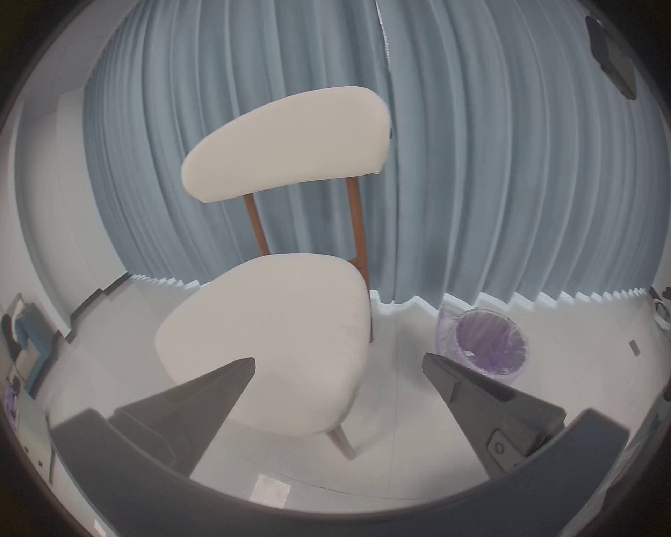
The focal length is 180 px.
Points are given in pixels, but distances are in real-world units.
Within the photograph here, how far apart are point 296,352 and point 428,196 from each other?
2.247 feet

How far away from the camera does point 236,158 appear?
1.059ft

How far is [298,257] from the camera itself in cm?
45.6

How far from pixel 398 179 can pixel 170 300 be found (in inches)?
64.47

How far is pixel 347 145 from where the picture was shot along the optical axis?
0.886 feet

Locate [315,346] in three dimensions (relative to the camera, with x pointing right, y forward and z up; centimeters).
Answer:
(-2.4, 21.5, -9.7)

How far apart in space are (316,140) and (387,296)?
0.689 meters

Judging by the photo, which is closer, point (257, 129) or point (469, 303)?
point (257, 129)

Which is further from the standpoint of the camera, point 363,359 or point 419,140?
point 419,140

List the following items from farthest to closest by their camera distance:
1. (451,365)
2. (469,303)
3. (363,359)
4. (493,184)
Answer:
(469,303) > (493,184) > (363,359) > (451,365)

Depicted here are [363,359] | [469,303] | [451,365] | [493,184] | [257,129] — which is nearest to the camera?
[451,365]

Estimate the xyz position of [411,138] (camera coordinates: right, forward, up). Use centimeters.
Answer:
(24.1, 47.0, 41.3)

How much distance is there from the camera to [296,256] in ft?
1.516

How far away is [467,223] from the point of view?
2.052 ft

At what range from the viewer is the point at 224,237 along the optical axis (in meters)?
0.852

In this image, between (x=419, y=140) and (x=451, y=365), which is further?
(x=419, y=140)

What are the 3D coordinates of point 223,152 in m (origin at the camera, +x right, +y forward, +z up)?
(-0.242, 0.310, 0.250)

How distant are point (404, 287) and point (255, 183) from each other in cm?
69.7

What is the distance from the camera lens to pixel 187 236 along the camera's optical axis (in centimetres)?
91.2

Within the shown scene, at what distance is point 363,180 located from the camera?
2.069 ft

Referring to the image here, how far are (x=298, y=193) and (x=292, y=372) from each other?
0.612 metres

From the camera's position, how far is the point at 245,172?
0.352 meters

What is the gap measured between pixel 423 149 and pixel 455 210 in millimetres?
239
